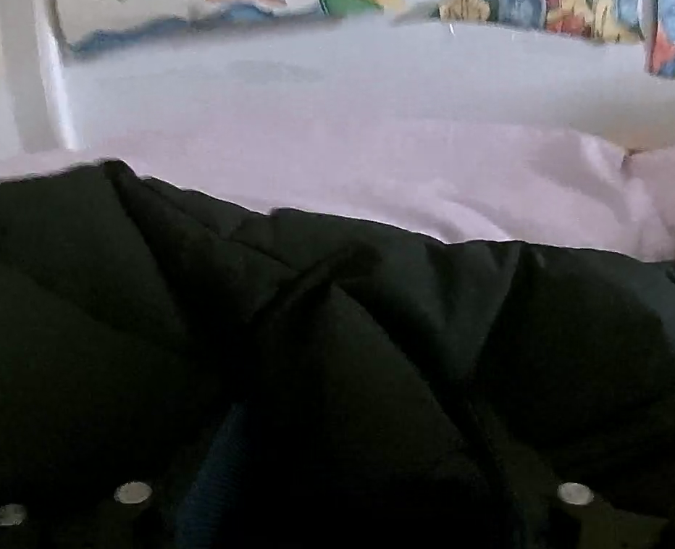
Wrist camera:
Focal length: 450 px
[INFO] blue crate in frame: No.
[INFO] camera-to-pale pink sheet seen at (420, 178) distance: 0.230 m.
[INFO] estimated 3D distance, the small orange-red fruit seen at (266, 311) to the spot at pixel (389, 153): No small orange-red fruit in view.
